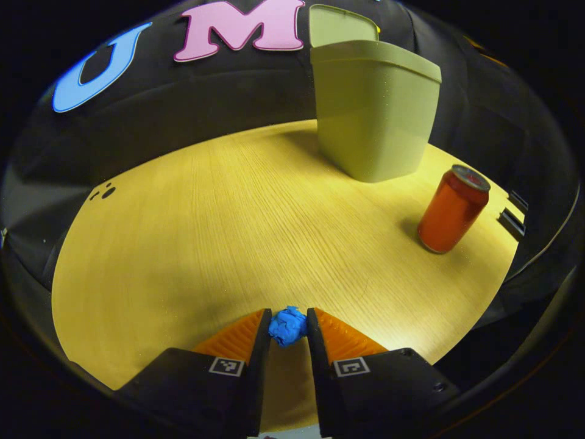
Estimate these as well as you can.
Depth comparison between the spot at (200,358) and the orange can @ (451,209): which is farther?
the orange can @ (451,209)
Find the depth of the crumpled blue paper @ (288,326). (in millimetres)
about 117 millimetres
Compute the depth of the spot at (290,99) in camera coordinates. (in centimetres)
about 49.7 centimetres
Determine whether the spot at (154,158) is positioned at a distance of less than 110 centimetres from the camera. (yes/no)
yes
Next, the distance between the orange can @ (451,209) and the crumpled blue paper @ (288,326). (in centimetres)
about 19.9 centimetres
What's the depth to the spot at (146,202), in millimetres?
about 301 millimetres
